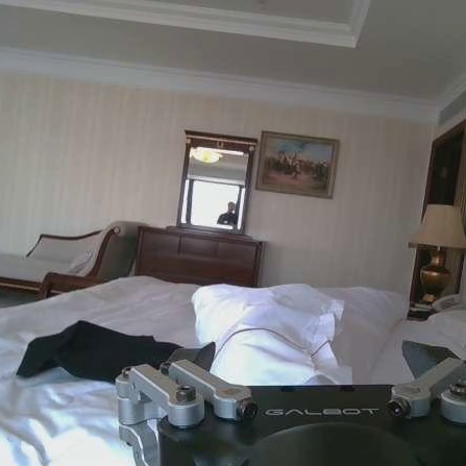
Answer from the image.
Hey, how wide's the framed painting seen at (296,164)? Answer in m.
The framed painting seen at (296,164) is roughly 0.776 m across.
